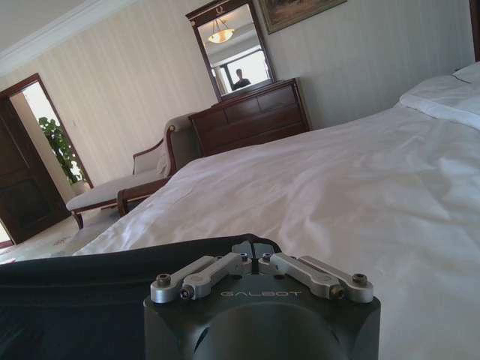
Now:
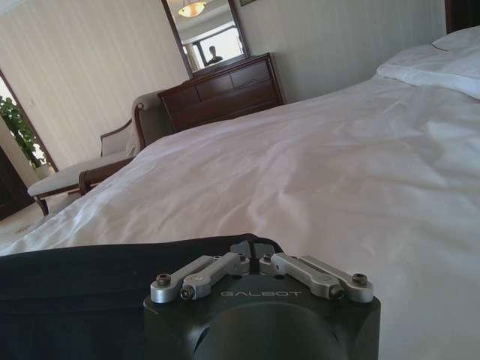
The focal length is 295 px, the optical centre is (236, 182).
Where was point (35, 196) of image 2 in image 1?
[72, 211]
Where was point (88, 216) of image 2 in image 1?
[137, 233]
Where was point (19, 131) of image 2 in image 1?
[60, 149]
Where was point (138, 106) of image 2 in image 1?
[170, 128]
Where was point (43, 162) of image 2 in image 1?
[79, 178]
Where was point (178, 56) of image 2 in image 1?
[208, 81]
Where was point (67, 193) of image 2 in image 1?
[100, 209]
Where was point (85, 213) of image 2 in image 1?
[133, 230]
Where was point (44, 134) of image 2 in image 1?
[82, 152]
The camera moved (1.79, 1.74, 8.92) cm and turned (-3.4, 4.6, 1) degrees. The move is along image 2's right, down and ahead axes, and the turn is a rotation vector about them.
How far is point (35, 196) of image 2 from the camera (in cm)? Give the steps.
Match in image 1: (72, 211)
Lens distortion: small
Corrected for the turn = (72, 211) rotated by (3.4, -4.6, -1) degrees = (41, 198)
Disparity in x = 41 − 35 = 6 px, too small to triangulate
Estimated depth ≈ 343.0 cm
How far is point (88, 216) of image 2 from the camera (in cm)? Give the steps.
Match in image 1: (137, 233)
Lens distortion: small
Corrected for the turn = (137, 233) rotated by (3.4, -4.6, -1) degrees = (112, 218)
Disparity in x = 112 − 88 = 24 px
Pixels from centre = 112 − 236 = -124 px
Depth = (focal length × move right − pixels from centre × move ahead) / disparity = (295 × 1.79 − (-124) × 8.92) / 24 = (528.05 − (-1106.08)) / 24 = 1634.13 / 24 = 68.1 cm
